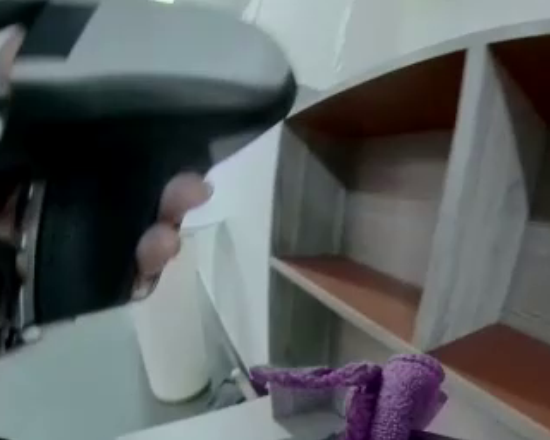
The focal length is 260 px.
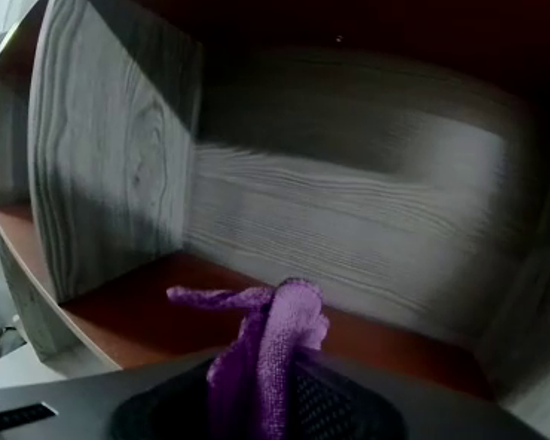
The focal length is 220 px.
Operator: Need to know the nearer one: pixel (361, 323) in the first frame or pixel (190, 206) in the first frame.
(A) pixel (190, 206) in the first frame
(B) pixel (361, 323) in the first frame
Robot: (A)
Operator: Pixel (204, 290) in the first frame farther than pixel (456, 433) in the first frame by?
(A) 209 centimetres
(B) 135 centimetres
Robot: (A)
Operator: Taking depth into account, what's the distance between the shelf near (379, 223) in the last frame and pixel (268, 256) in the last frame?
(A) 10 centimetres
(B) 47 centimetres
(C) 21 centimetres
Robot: (A)
